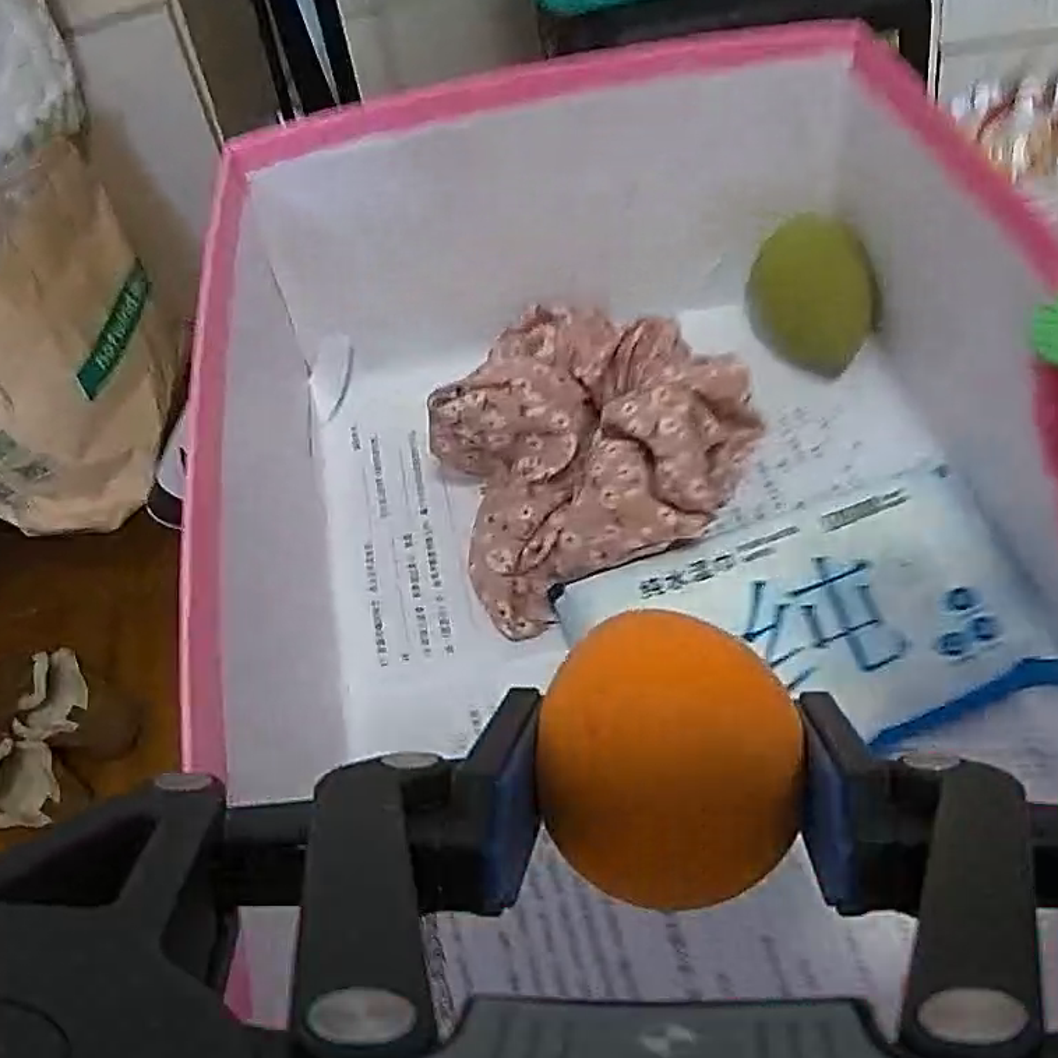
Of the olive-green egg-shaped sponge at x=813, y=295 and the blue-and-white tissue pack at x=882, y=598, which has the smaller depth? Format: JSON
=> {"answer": "blue-and-white tissue pack"}
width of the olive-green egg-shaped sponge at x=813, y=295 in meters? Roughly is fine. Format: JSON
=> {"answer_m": 0.05}
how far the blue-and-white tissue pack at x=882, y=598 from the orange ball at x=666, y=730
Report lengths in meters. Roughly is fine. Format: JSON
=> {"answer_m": 0.16}
